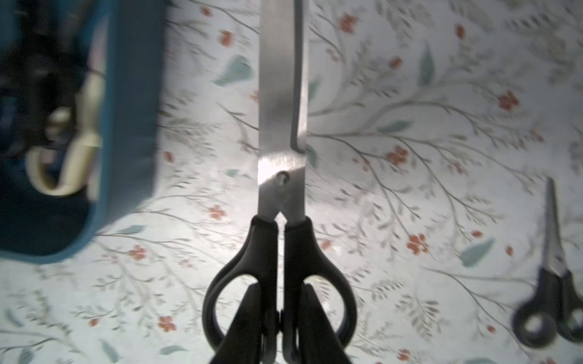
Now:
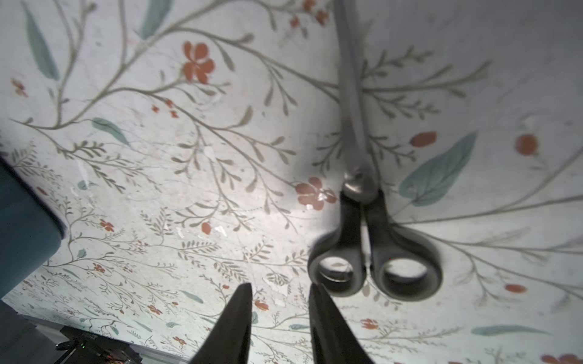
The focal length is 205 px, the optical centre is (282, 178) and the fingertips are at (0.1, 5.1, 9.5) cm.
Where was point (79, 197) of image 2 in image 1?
[214, 179]
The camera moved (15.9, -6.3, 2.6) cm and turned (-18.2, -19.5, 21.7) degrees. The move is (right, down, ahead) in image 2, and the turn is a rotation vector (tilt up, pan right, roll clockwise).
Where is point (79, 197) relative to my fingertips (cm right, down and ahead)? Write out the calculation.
Match in image 1: (214, 179)
Lens distortion: small
Without the rotation = (214, 179) rotated by (18.2, 19.5, -21.7) degrees = (277, 127)
Parallax in x = 277 − 79 = 198 px
Pixels from centre = 277 − 282 = -5 px
Depth = (focal length × move right − pixels from centre × move ahead) / parallax = (205 × 15.9 − (-5) × 2.6) / 198 = (3259.5 − (-13)) / 198 = 3272.5 / 198 = 16.5 cm
Right of the camera = (x − centre x) × depth / focal length = (79 − 282) × 16.5 / 205 = -16.3 cm
Down from the camera = (y − centre y) × depth / focal length = (197 − 178) × 16.5 / 205 = 1.5 cm
From the fingertips = (right, down, depth) − fingertips = (-16.3, 1.5, 16.5) − (0.1, 5.1, 9.5) = (-16.4, -3.6, 7.0) cm
Would the fingertips close on that exact spot? no
